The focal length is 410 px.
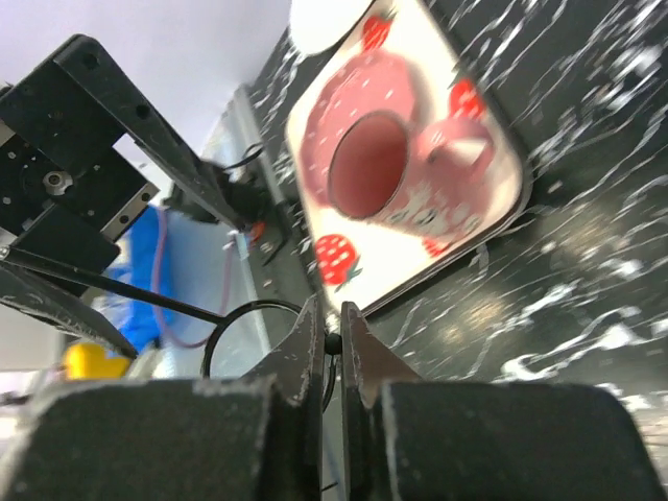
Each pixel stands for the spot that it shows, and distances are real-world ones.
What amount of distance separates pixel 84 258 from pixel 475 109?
1.129ft

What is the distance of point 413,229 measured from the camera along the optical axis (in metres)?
0.334

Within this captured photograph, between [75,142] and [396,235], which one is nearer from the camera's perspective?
[75,142]

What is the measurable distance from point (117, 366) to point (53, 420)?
2.075 m

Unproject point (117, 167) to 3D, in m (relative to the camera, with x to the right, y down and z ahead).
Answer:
(-0.137, -0.054, 0.251)

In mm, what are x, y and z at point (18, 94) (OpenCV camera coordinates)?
(-157, -79, 198)

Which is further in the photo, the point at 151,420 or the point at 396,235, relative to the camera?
the point at 396,235

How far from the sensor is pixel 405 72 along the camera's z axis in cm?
44.1

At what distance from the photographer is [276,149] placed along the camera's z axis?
67.0 cm

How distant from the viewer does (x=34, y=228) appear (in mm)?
224

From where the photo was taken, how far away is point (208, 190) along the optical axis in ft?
0.730

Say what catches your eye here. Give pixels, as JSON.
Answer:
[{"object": "ring", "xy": [224, 318]}]

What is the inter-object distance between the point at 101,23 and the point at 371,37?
1.515ft

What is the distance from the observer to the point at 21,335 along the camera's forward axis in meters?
2.013

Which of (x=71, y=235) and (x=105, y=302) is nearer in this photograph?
(x=71, y=235)

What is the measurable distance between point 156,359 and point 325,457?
3.165 ft

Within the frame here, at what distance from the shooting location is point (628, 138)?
29.1cm

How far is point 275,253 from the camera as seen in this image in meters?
0.614
